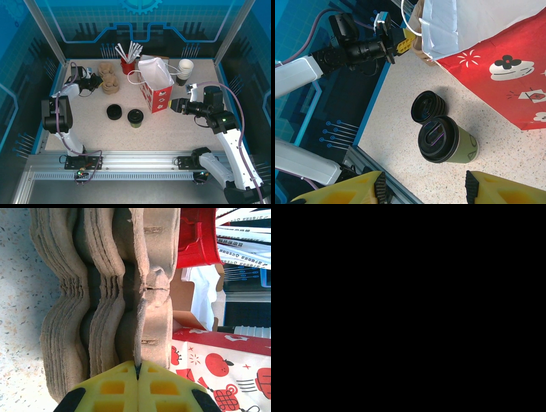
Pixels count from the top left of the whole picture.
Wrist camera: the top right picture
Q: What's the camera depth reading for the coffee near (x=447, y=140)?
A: 0.300 m
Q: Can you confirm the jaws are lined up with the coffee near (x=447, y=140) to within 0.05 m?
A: No
